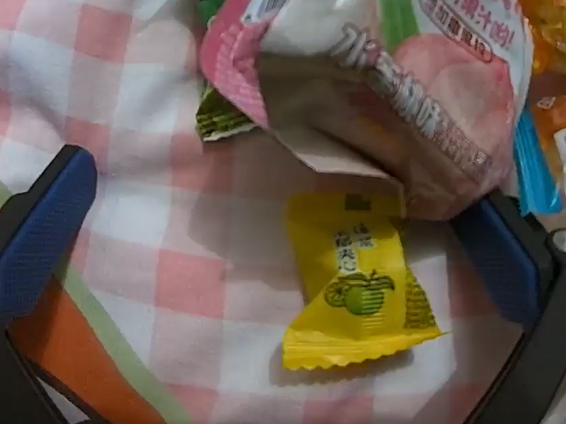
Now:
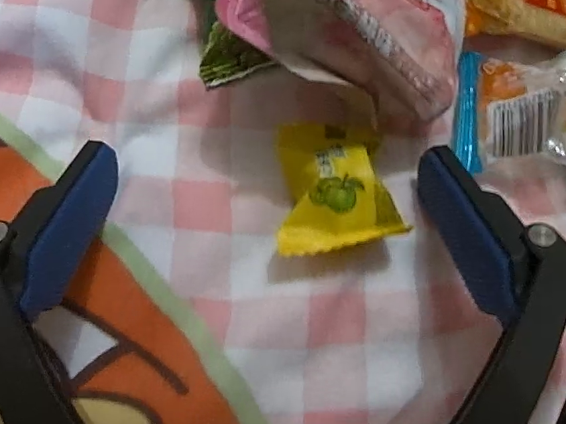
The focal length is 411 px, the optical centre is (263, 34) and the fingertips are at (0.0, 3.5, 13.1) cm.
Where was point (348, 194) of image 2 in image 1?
[374, 295]
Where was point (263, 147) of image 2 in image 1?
[270, 221]
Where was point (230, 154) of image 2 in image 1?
[229, 227]
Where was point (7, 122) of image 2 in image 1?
out of view
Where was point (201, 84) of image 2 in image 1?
[198, 137]
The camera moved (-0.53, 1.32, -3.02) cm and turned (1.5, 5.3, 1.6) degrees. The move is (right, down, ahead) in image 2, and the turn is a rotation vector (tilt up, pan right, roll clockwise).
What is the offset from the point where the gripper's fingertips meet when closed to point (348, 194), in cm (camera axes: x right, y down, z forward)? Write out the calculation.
In image 1: (374, 295)
Lens distortion: too large to triangulate
Estimated depth ≈ 9.8 cm
Right of the camera ≈ 2.2 cm
Down from the camera ≈ 4.1 cm
From the fingertips = (right, down, depth) - fingertips = (2.2, 4.1, 9.8) - (0.0, 3.5, 13.1) = (2.2, 0.6, -3.3) cm
Between the fingers? maybe
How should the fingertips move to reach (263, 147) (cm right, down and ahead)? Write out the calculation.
In image 1: (270, 221)
Lens distortion: too large to triangulate
Estimated depth ≈ 12.0 cm
Right of the camera = (x - centre x) · depth / focal length = (263 - 263) · 12.0 / 411 = 0.0 cm
Down from the camera = (y - centre y) · depth / focal length = (147 - 34) · 12.0 / 411 = 3.3 cm
From the fingertips = (right, down, depth) - fingertips = (0.0, 3.3, 12.0) - (0.0, 3.5, 13.1) = (0.0, -0.2, -1.1) cm
Between the fingers? yes
